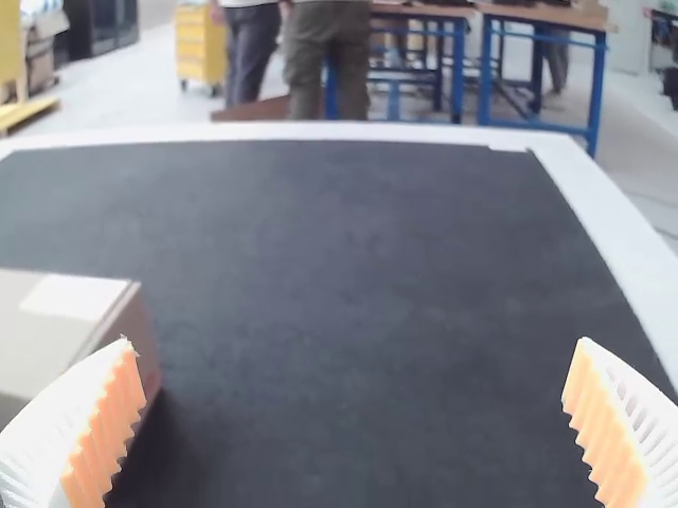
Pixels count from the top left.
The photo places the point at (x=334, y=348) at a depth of 46 centimetres.
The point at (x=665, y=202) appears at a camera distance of 294 centimetres.
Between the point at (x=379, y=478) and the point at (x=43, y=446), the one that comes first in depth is the point at (x=43, y=446).
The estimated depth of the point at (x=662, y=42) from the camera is 570 centimetres.
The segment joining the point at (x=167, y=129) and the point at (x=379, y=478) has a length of 94 centimetres.
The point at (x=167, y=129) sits 110 centimetres from the camera.
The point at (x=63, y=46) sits 604 centimetres from the camera.
